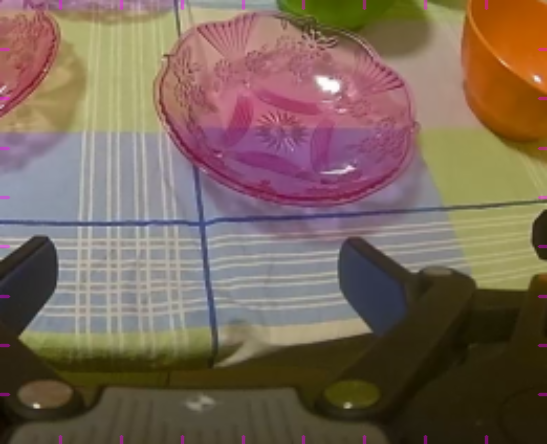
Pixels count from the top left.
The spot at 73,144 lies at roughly 0.344m from the camera.
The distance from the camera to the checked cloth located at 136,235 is 0.318m.
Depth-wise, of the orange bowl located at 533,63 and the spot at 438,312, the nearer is the spot at 438,312.
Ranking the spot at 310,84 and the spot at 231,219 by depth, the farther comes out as the spot at 310,84.
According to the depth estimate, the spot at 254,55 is 0.400m from the camera.
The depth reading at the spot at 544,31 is 0.433m.
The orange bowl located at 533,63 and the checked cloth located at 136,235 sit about 0.396m from each other.
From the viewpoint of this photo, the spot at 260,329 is 0.303m away.
